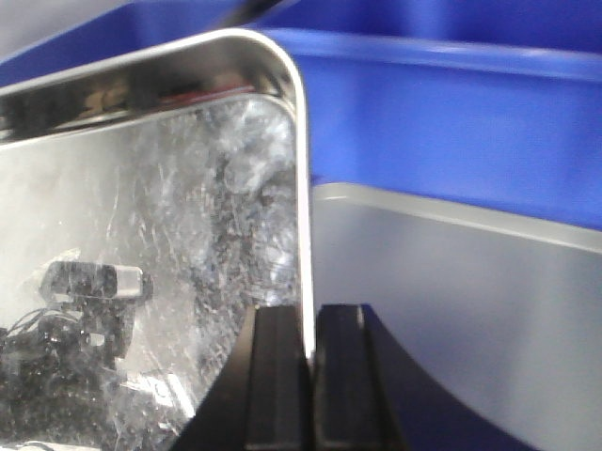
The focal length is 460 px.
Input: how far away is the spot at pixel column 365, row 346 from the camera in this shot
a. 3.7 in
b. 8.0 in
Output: a
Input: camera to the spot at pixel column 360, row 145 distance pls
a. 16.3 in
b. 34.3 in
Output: a
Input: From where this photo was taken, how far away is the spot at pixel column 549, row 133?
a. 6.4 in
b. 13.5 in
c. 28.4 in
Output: b
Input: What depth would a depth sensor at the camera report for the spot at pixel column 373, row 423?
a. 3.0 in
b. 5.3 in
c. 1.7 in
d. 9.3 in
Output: a
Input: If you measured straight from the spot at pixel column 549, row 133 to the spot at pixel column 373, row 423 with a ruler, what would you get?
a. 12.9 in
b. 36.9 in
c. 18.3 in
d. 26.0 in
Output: a
